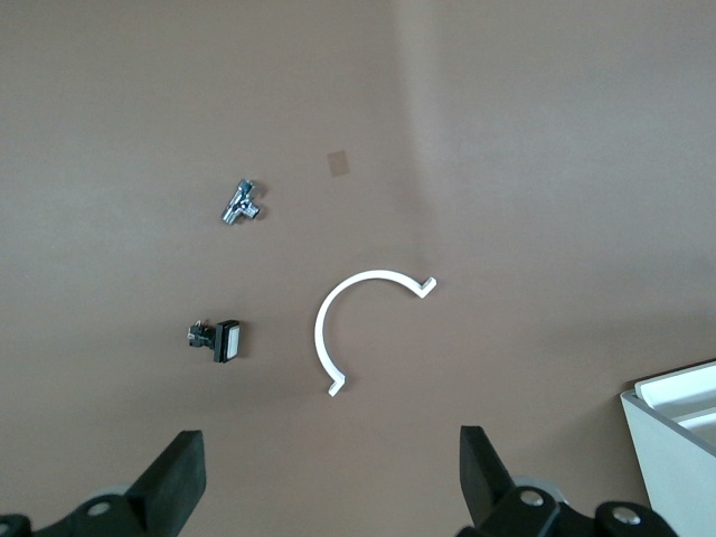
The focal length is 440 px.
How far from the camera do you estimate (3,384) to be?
1.952 ft

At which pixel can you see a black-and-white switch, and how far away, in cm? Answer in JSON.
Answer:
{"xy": [220, 339], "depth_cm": 54.7}

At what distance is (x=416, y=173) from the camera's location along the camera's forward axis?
55.3 cm

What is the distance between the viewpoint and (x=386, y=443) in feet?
1.925

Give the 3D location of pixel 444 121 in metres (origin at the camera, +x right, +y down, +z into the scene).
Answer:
(0.105, -0.192, 0.545)

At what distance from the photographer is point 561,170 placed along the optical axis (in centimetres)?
54.7

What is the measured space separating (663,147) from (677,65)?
0.098 metres

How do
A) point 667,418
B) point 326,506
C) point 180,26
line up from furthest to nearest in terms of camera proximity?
point 326,506
point 180,26
point 667,418

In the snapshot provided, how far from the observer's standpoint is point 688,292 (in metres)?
0.556

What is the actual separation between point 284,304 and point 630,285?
45.1cm

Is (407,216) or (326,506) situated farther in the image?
(326,506)

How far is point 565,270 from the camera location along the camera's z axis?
558 millimetres

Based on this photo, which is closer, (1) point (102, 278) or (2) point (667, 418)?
(2) point (667, 418)

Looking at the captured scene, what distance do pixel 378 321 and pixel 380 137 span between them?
23.8 cm

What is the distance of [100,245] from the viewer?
57.3 cm

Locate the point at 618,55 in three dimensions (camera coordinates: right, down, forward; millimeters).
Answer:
(317, -270, 531)

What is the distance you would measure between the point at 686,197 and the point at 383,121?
397mm

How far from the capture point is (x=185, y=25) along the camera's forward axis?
0.542 m
